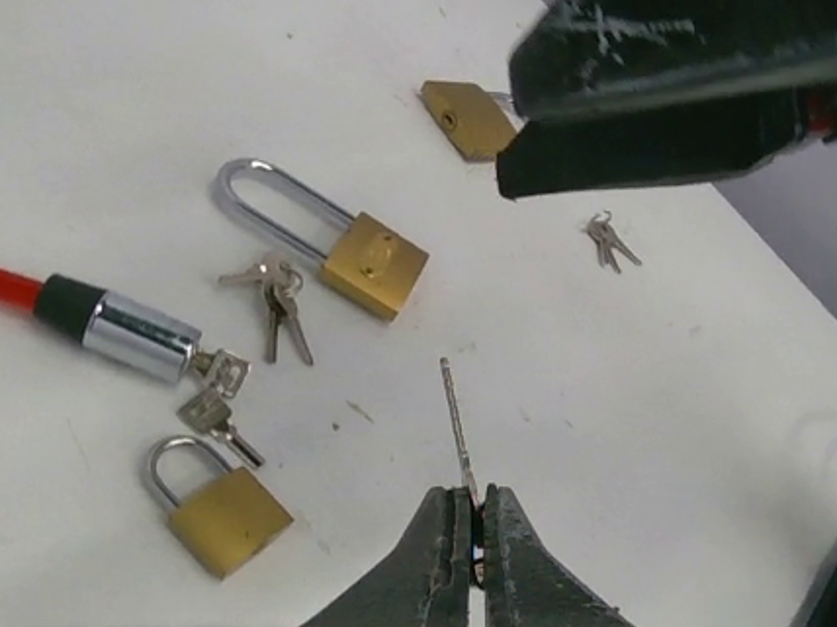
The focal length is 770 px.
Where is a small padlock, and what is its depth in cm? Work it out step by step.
Position in the image: (227, 522)
Endpoints: (173, 530), (242, 467)
Span in the image = sqrt((242 - 173)**2 + (530 - 467)**2) = 93 px
True span ~ 3.6 cm
Distance from the camera = focal length * true span / span in the image = 770 * 3.6 / 93 = 29.8 cm
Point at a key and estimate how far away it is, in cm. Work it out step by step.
Position in the image: (206, 413)
Endpoints: (194, 398), (242, 460)
Span in the image = sqrt((242 - 194)**2 + (460 - 398)**2) = 78 px
True span ~ 3.3 cm
Distance from the camera = focal length * true span / span in the image = 770 * 3.3 / 78 = 32.6 cm
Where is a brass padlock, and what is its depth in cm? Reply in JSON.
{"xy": [470, 116], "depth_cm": 52.8}
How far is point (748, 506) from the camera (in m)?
0.476
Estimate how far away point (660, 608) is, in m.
0.394
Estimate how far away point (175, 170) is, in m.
0.387
